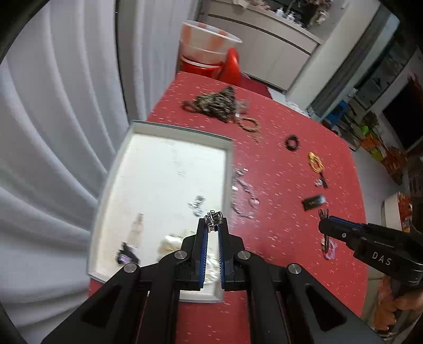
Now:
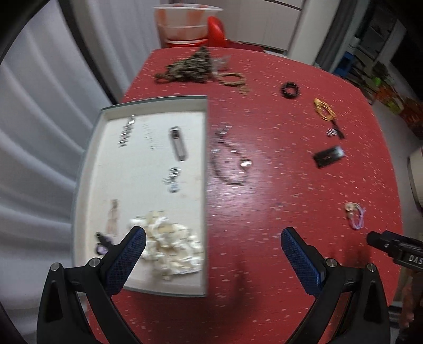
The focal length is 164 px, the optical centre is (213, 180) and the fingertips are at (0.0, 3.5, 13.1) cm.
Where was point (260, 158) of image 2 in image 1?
[264, 198]
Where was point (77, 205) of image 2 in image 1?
[99, 210]
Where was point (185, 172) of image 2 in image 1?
[208, 201]
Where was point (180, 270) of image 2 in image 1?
[205, 280]
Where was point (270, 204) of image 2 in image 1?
[268, 235]
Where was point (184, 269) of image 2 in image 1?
[207, 280]
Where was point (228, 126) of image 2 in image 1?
[245, 169]
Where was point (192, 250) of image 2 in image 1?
[212, 265]
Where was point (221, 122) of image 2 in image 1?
[238, 163]
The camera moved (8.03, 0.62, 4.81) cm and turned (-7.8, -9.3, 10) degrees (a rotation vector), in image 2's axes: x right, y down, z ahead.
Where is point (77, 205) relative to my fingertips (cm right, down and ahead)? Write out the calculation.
In image 1: (99, 210)
Lens distortion: too large to triangulate
Depth by eye ≈ 19.1 cm
Right of the camera ≈ -21.6 cm
Down from the camera ≈ 3.9 cm
Offset = (right, down, depth) - fingertips = (-21.6, 3.9, 19.1) - (0.0, 3.5, 13.1) = (-21.6, 0.4, 6.0) cm
Would closing now pinch that exact spot? no
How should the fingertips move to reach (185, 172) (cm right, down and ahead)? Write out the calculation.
In image 1: (208, 201)
Lens distortion: small
Without the rotation = (208, 201) rotated by (7.8, 9.3, -10) degrees = (236, 177)
Shift in x = 236 - 185 = 51 px
Pixels from centre = 236 - 213 = 23 px
Depth = (focal length · move right - pixels from centre · move ahead) / shift = (164 · 8.03 - 23 · 4.81) / 51 = (1316.92 - 110.63) / 51 = 1206.29 / 51 = 23.7 cm
Right of the camera = (x - centre x) · depth / focal length = (185 - 213) · 23.7 / 164 = -4.0 cm
Down from the camera = (y - centre y) · depth / focal length = (172 - 180) · 23.7 / 164 = -1.2 cm
Offset = (right, down, depth) - fingertips = (-4.0, -1.2, 23.7) - (0.0, 3.5, 13.1) = (-4.0, -4.7, 10.6) cm
Would closing now pinch that exact spot? no
